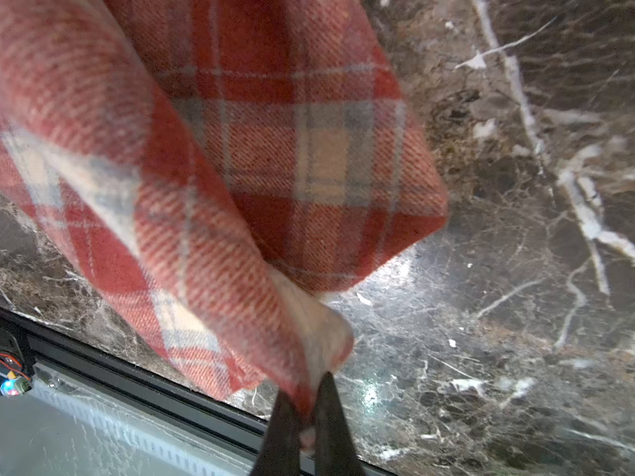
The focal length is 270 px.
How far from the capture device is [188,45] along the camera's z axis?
0.402 feet

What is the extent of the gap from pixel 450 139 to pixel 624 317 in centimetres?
12.0

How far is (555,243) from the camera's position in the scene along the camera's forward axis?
133mm

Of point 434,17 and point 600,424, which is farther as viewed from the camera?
point 600,424

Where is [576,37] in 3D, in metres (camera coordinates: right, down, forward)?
(0.100, -0.073, 0.106)

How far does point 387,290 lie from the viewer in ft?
0.535

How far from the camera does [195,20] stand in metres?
0.121

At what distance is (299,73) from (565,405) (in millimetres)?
226

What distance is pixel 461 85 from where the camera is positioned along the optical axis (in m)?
0.120

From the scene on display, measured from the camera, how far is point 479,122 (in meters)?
0.123

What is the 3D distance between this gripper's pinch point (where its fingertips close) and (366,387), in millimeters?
118

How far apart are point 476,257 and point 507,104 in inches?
2.70

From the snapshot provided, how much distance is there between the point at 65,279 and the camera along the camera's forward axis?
24.1 cm

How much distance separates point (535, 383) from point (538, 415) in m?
0.024

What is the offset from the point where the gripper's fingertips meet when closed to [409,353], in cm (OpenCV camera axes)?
(6.3, 2.0, 8.0)

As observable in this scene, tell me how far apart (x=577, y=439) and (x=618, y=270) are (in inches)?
4.23

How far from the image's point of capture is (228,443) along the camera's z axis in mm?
262

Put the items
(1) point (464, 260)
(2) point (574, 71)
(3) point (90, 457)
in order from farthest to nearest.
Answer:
(3) point (90, 457) > (1) point (464, 260) > (2) point (574, 71)

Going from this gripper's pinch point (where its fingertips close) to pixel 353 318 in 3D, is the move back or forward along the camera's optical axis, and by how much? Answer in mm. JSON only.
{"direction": "forward", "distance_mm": 81}

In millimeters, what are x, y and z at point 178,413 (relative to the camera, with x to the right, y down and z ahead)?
(-141, 166, 266)

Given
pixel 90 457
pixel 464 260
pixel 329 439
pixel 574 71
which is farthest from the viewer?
pixel 90 457

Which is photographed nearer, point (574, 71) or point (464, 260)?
point (574, 71)

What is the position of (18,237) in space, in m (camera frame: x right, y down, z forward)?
(-0.279, 0.000, 0.238)

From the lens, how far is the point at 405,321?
0.168 meters

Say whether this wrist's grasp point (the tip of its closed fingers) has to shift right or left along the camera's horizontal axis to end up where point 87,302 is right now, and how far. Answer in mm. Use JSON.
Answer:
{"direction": "left", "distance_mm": 214}

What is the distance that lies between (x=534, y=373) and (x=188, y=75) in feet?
0.787

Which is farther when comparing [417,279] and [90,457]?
[90,457]
